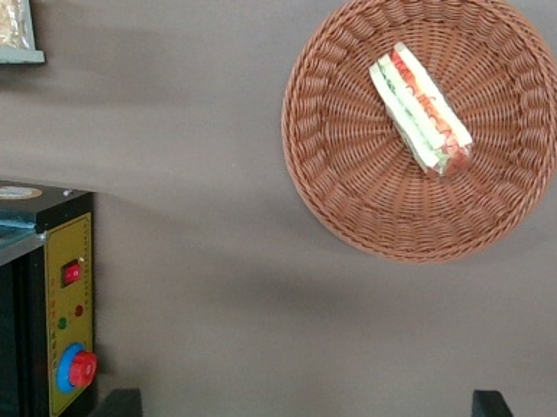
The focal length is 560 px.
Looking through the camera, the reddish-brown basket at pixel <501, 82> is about 0.58 meters away.
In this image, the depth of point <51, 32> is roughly 0.68 meters.
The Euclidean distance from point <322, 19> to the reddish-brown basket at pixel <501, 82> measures 0.21 meters.
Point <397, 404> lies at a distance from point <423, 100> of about 0.40 meters.
